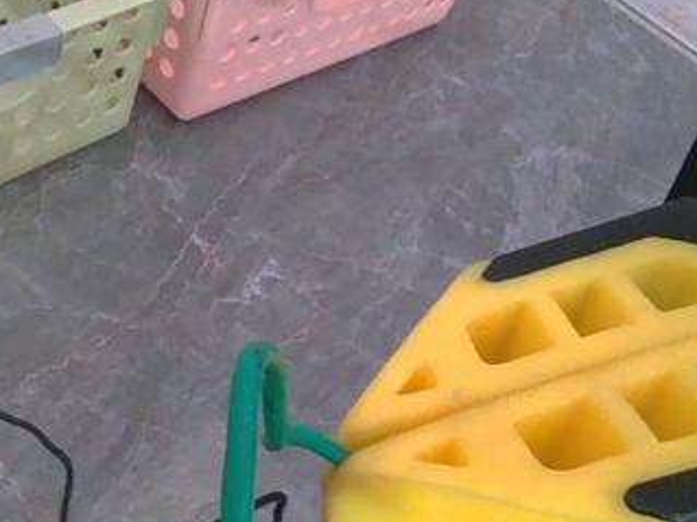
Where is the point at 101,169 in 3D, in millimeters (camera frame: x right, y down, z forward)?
(-102, -38, 347)

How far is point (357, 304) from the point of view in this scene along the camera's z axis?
1.141 ft

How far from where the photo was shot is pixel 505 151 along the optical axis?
0.44 meters

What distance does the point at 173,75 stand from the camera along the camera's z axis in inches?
14.16

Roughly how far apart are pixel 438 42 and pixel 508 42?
47 millimetres

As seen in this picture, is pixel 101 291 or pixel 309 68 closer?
pixel 101 291

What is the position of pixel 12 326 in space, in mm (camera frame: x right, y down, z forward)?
(-118, 23, 287)

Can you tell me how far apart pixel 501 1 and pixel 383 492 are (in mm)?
472

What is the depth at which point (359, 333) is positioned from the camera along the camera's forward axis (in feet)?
1.11

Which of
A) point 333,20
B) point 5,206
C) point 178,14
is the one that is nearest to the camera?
point 5,206

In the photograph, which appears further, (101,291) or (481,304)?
(101,291)

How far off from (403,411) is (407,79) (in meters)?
0.36

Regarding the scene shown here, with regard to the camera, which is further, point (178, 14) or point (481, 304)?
point (178, 14)

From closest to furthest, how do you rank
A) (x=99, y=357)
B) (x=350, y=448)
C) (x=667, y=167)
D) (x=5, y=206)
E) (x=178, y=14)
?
1. (x=350, y=448)
2. (x=99, y=357)
3. (x=5, y=206)
4. (x=178, y=14)
5. (x=667, y=167)

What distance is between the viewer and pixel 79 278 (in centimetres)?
31.0

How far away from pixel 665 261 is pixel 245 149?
10.80 inches

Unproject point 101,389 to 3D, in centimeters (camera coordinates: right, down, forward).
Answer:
(-8.4, 4.4, 28.5)

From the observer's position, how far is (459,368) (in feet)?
0.39

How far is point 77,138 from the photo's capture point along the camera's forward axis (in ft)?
1.11

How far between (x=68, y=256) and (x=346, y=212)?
124 millimetres

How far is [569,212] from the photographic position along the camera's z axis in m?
0.43

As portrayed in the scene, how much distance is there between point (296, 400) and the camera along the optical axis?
308 mm
